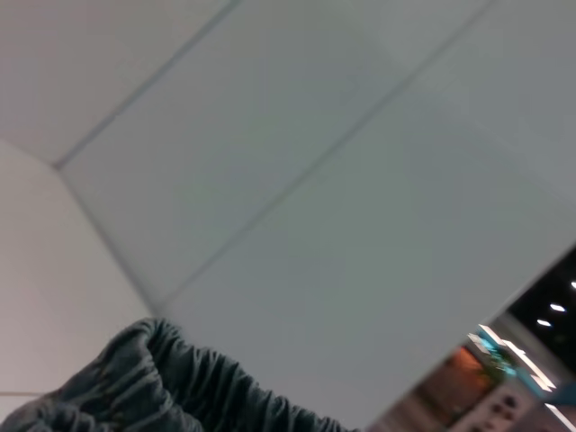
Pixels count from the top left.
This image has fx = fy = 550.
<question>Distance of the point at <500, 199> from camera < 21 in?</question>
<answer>no</answer>
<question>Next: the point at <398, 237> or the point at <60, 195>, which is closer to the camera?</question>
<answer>point at <398, 237></answer>
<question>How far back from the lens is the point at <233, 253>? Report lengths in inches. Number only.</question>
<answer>36.5</answer>
